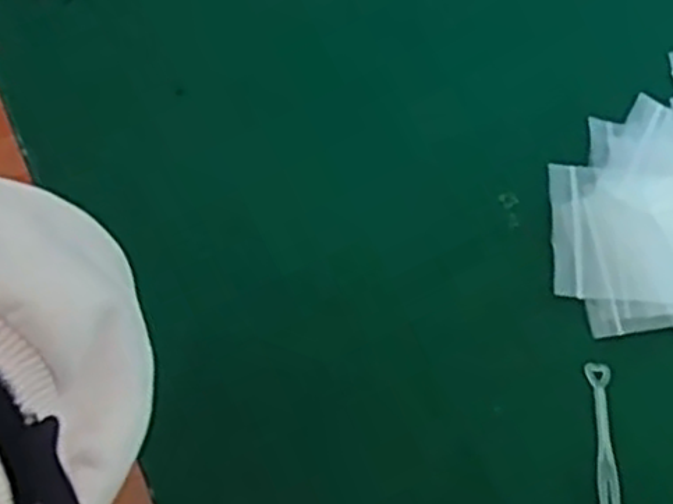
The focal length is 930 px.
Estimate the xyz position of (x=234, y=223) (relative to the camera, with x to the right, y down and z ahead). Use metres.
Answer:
(-0.089, -0.026, 0.823)

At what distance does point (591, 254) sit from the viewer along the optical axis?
1.554 ft

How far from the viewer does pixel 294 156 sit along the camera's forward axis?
804 millimetres

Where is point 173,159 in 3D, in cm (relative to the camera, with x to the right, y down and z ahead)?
(-13.4, -7.7, 77.5)

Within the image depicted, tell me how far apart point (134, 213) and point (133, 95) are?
0.353ft

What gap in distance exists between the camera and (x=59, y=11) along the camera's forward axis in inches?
25.48

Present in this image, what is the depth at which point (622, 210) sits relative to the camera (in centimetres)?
48.7

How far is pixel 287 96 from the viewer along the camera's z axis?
78.6 centimetres

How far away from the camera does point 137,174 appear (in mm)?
773

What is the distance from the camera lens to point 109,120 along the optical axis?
734 millimetres

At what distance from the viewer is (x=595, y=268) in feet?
1.542

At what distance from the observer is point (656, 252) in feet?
1.561

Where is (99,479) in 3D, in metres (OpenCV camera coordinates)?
(-0.061, 0.059, 0.246)
